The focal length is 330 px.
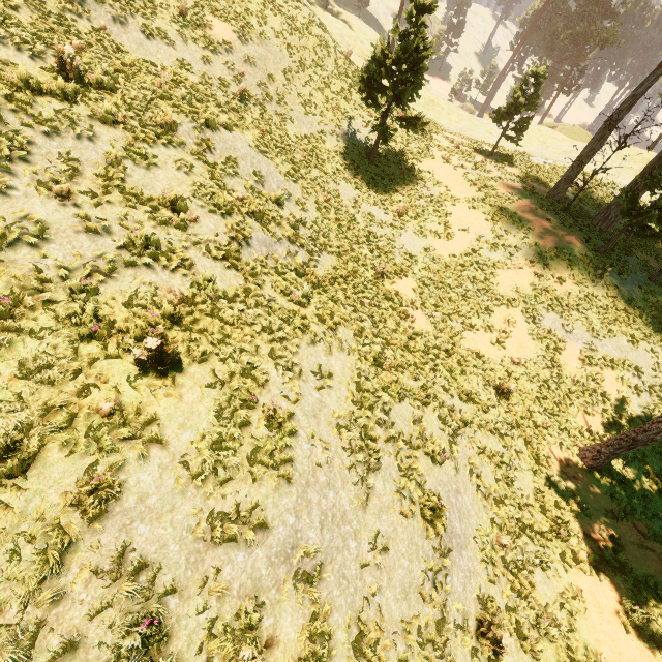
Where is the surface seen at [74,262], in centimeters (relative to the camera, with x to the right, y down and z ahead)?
(-472, -127, 610)

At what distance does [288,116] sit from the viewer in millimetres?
19188

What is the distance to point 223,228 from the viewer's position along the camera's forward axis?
30.8ft

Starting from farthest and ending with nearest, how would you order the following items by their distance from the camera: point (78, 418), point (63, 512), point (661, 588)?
1. point (661, 588)
2. point (78, 418)
3. point (63, 512)

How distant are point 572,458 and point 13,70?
20.7 meters

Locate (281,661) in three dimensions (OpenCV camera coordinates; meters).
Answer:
(-0.69, 4.67, 4.68)

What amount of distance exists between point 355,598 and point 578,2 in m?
85.0

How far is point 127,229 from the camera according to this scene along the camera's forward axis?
7336mm

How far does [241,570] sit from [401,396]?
581 cm

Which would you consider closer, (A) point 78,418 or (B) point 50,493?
(B) point 50,493

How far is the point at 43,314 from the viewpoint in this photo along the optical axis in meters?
5.30

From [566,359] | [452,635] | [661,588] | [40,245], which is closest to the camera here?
[40,245]

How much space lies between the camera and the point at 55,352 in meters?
4.97

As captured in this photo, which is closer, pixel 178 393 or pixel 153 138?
pixel 178 393

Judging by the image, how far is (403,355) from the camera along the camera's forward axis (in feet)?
38.7

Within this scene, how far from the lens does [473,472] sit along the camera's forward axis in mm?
9828

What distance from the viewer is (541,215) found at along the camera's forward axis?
67.7 ft

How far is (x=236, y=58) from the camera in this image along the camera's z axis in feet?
57.0

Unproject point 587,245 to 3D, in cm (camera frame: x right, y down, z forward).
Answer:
(1520, -507, 1966)

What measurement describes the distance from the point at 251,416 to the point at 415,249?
14813 millimetres

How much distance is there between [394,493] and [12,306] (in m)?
7.77

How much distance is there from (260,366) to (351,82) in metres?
25.3

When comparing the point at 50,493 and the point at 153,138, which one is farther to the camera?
the point at 153,138
